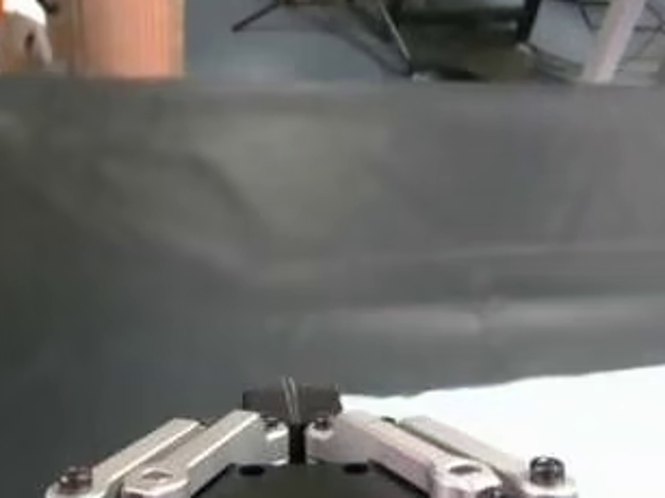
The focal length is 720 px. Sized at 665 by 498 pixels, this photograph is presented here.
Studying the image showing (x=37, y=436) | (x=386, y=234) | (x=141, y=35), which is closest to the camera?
(x=37, y=436)

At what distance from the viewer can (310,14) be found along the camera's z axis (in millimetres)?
2393

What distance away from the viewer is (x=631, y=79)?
235.1 centimetres

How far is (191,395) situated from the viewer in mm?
273

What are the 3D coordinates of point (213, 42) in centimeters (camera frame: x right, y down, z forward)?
(-37.3, -64.3, 217.2)

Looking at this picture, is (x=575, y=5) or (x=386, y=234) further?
(x=575, y=5)

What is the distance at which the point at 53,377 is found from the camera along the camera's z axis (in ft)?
0.877

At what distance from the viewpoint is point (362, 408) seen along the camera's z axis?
28.1cm

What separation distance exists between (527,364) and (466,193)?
0.114 metres

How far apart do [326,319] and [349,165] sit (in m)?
0.115

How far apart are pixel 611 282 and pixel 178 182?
220 millimetres

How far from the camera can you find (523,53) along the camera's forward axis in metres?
2.312

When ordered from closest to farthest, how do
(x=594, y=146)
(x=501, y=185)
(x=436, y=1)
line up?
(x=501, y=185) < (x=594, y=146) < (x=436, y=1)

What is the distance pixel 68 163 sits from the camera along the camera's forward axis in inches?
14.23

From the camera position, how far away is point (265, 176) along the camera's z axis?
14.89 inches

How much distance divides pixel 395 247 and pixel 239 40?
6.493ft

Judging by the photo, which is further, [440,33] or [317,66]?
[440,33]

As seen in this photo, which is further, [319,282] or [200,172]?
[200,172]

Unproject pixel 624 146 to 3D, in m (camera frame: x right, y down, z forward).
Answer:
(0.178, -0.063, 0.453)

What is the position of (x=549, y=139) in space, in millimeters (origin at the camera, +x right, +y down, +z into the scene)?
(131, -67, 447)

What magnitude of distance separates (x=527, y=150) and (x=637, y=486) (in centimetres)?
21.5

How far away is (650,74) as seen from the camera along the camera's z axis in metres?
2.350

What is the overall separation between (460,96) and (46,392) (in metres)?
0.321
